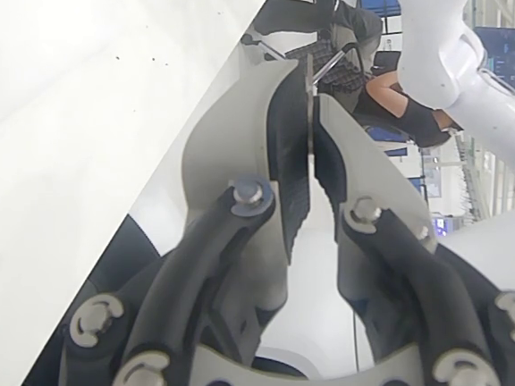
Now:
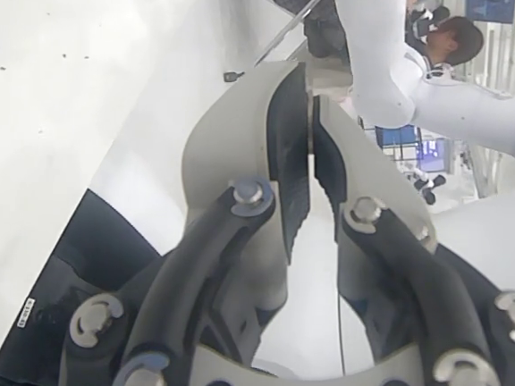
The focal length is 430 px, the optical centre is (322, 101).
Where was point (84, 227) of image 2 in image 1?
[113, 246]
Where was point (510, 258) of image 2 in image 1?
[508, 264]
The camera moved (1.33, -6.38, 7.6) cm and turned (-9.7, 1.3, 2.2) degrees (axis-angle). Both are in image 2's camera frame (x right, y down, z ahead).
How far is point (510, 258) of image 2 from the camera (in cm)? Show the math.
In image 1: (508, 264)
Lens distortion: small
Corrected for the turn = (508, 264) rotated by (9.7, -1.3, -2.2) degrees = (493, 177)
Shift in y = 177 - 258 = -81 px
Pixels from centre = 177 - 101 = 76 px
Depth = (focal length * move down - pixels from centre * move ahead) / shift = (430 * (-6.38) - 76 * 7.6) / (-81) = (-2743.4 - 577.6) / (-81) = -3321 / (-81) = 41.0 cm
